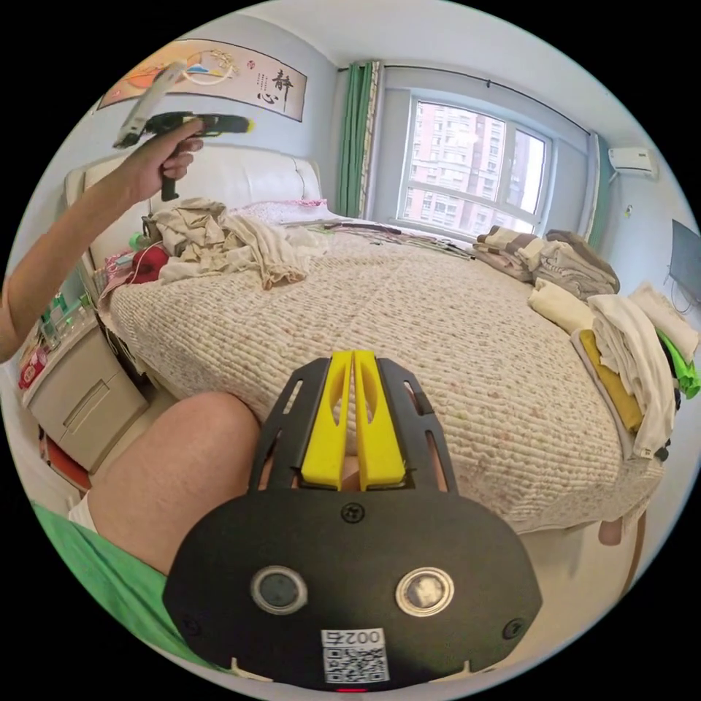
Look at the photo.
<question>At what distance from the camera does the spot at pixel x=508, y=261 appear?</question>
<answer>78.1 cm</answer>
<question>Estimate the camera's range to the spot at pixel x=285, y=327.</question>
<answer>28.4 cm</answer>
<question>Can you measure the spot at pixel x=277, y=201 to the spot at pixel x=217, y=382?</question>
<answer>162.0 cm</answer>
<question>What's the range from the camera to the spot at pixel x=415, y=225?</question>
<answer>229.1 cm</answer>
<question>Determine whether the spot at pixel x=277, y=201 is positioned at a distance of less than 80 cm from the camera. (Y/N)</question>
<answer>N</answer>
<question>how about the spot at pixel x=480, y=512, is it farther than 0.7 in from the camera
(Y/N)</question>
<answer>Y</answer>
